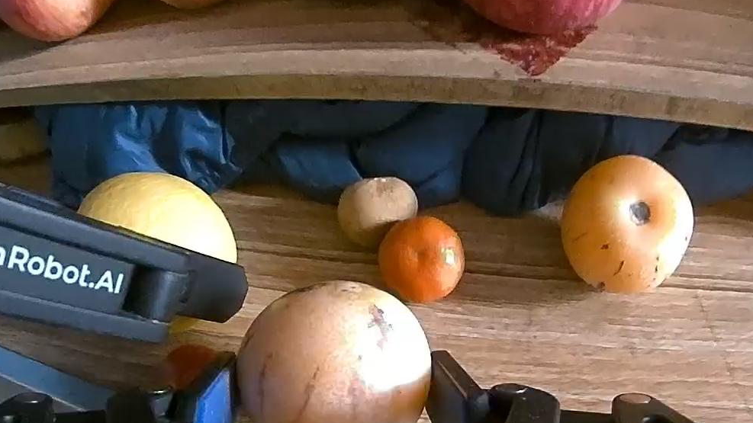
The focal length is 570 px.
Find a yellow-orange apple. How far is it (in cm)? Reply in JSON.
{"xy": [627, 225], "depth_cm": 16.7}
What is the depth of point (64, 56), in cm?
23.5
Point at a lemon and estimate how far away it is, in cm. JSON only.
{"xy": [158, 211], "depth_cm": 17.4}
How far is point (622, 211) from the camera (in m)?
0.17
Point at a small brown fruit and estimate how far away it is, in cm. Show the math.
Pixel: (375, 209)
Opposite edges: (343, 233), (403, 181)
Size in the image = √((403 - 343)² + (233 - 181)²) = 79 px
Real size ≈ 2.9 cm
Depth = focal length · real size / size in the image = 570 · 2.9 / 79 = 20.9 cm
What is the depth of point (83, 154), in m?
0.23
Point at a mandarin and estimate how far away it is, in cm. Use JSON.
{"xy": [423, 259], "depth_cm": 18.8}
